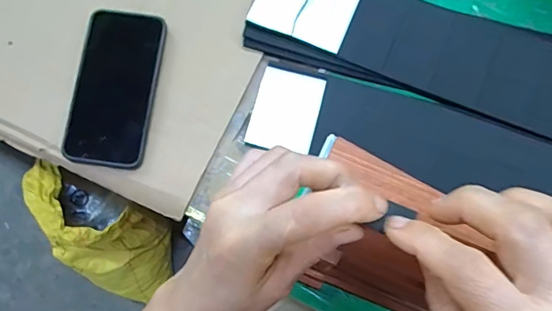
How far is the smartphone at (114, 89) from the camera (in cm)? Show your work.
Edges: (131, 12), (99, 167)
Physical size parallel to the image plane ≈ 15.5 cm
Apparent size = √((131 − 99)² + (167 − 12)²) = 158 px
Focal length ≈ 430 px
Depth = focal length × physical size ÷ apparent size = 430 × 15.5 ÷ 158 = 42.2 cm
